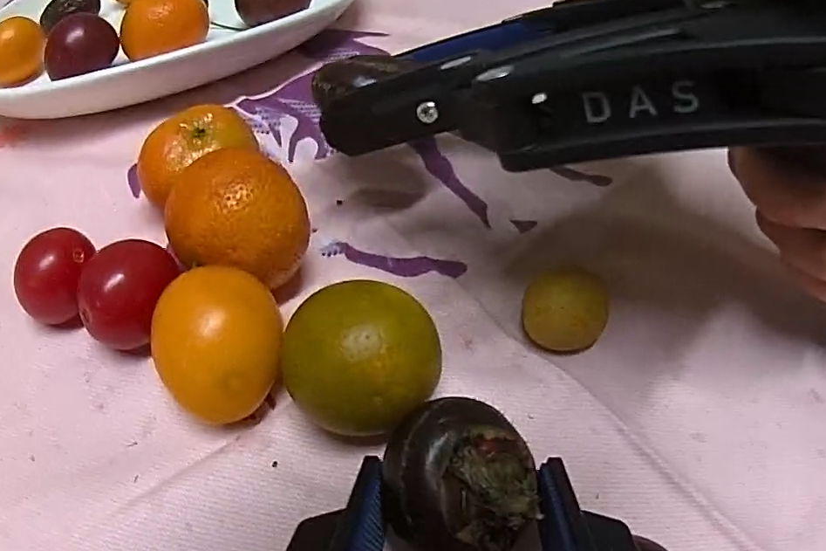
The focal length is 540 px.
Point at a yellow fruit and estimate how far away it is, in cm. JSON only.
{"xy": [564, 309], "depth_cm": 14.5}
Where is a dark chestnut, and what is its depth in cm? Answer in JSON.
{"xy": [460, 498], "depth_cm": 10.3}
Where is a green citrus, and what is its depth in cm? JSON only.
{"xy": [360, 355], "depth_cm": 11.1}
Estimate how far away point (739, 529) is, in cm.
13.0
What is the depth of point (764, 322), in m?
0.178
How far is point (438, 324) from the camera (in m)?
0.157
